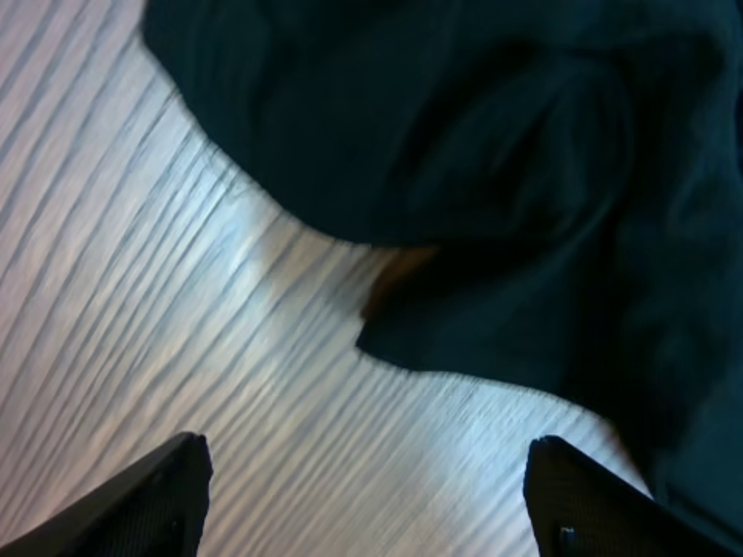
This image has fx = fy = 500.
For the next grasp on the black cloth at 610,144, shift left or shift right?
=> Right.
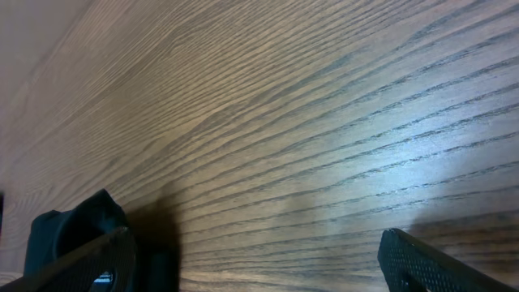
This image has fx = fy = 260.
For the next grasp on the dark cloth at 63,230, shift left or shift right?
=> Left.
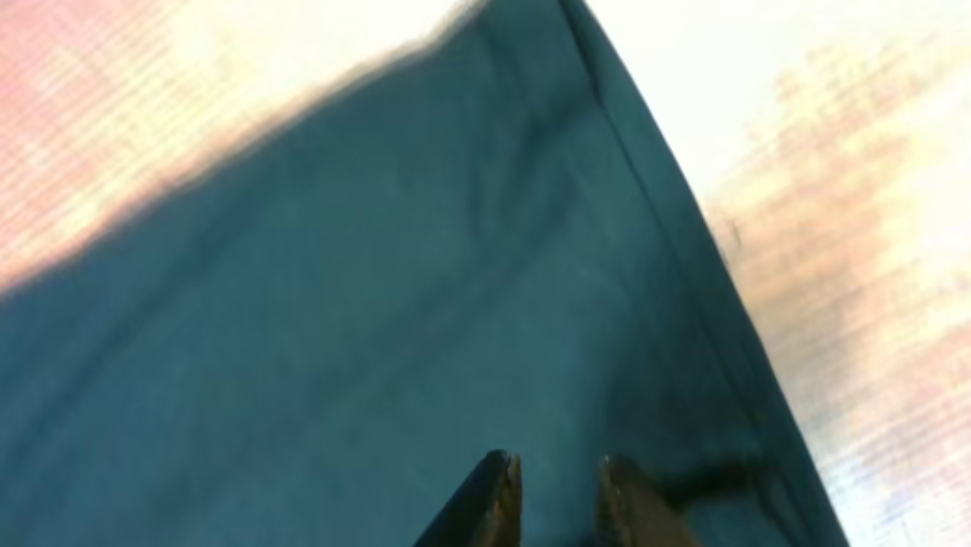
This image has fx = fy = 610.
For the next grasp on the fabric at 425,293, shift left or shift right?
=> Left.
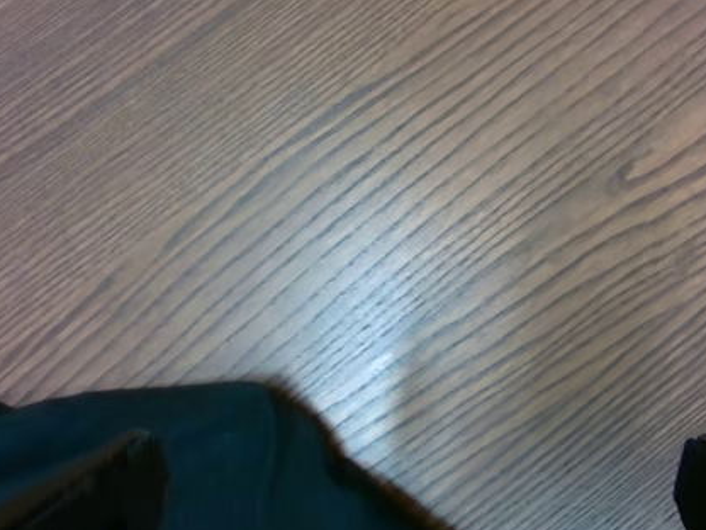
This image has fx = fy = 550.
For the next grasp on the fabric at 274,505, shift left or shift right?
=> Left.
